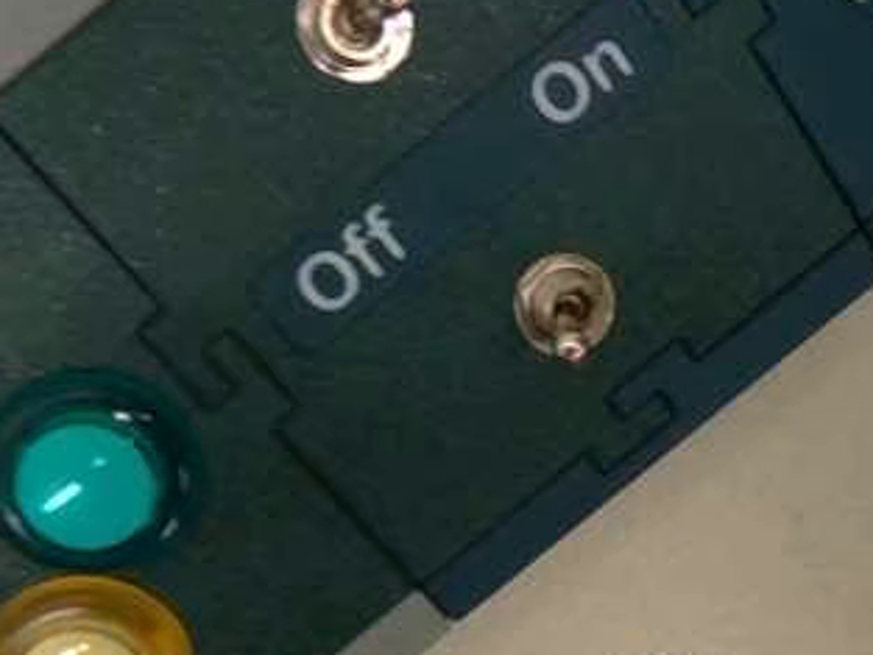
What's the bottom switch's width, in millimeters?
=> Around 17 mm
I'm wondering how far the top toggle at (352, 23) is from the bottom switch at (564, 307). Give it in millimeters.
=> Around 55 mm
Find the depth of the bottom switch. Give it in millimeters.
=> Around 201 mm
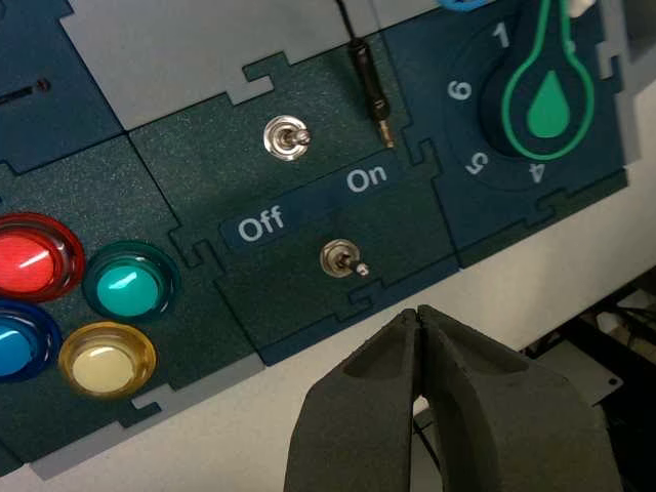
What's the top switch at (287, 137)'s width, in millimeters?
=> Around 17 mm
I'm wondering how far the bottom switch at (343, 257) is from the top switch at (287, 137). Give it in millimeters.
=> Around 54 mm
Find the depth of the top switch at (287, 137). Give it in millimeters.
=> Around 170 mm
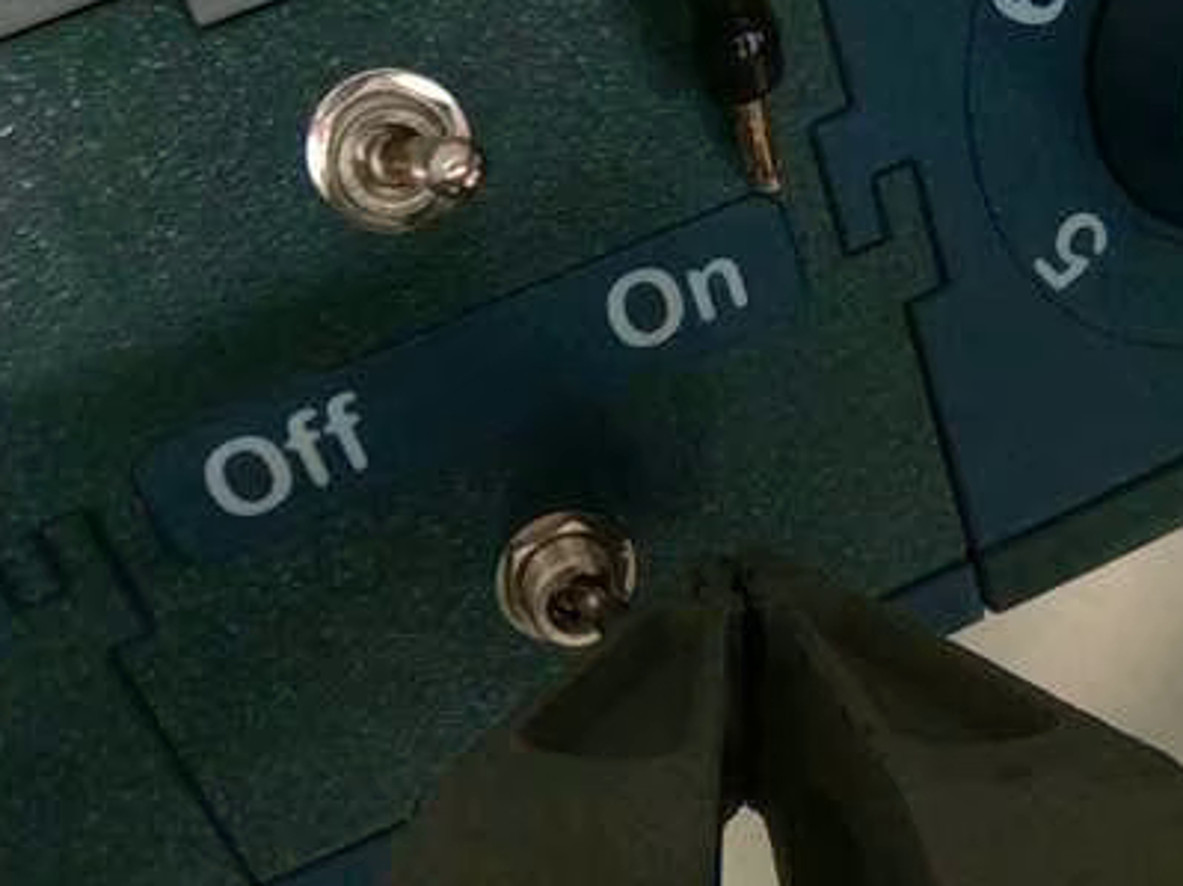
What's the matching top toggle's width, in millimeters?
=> Around 17 mm
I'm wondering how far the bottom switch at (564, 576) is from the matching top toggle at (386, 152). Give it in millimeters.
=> Around 53 mm
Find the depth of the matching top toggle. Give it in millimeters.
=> Around 132 mm
